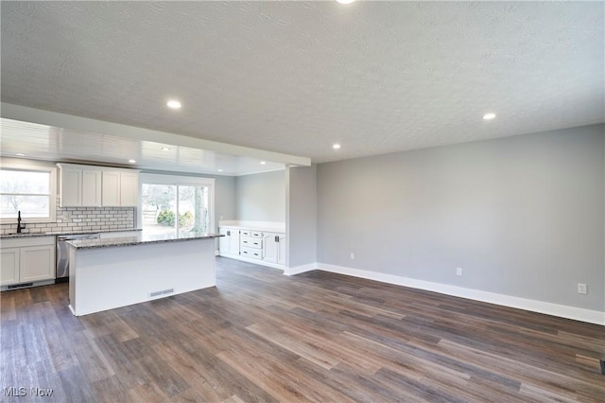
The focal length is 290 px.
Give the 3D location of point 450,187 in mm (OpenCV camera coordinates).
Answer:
(2364, -219, 4688)

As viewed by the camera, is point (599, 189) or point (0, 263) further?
point (0, 263)

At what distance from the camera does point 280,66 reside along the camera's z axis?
205 cm

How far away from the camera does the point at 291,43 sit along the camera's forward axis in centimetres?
177

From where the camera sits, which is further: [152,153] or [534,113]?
[152,153]

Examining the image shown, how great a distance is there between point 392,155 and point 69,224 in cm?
651

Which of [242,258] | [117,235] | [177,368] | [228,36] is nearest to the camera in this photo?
[228,36]

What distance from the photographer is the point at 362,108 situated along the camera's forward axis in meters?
2.92

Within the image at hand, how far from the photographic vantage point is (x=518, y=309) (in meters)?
3.98

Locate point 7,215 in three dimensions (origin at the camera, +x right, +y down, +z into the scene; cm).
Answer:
(-540, 25, 536)

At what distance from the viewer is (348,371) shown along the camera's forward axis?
8.32 feet

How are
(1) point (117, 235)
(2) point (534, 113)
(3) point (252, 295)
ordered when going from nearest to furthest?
(2) point (534, 113)
(3) point (252, 295)
(1) point (117, 235)

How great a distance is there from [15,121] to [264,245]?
478cm

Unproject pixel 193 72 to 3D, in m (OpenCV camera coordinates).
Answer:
(-0.79, -0.94, 2.13)

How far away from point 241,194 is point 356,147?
466 cm

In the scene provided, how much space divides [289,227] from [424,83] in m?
4.16

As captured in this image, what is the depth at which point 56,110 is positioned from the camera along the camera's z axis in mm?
2910

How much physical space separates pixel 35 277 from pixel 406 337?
20.3ft

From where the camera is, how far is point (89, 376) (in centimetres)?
245

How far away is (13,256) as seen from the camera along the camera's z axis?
4.98m

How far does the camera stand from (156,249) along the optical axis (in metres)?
4.58

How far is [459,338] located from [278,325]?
2.01 metres

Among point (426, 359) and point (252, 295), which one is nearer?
point (426, 359)
